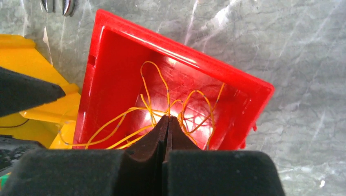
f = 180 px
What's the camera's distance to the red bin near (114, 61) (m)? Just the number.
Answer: 0.140
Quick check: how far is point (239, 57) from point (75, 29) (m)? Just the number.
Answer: 0.201
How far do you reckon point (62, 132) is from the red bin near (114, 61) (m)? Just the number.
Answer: 0.132
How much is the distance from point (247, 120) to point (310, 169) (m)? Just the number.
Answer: 0.122
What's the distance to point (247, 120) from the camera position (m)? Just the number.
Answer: 0.107
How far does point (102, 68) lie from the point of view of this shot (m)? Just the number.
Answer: 0.133
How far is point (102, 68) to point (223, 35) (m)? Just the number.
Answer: 0.111
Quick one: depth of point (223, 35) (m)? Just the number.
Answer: 0.166
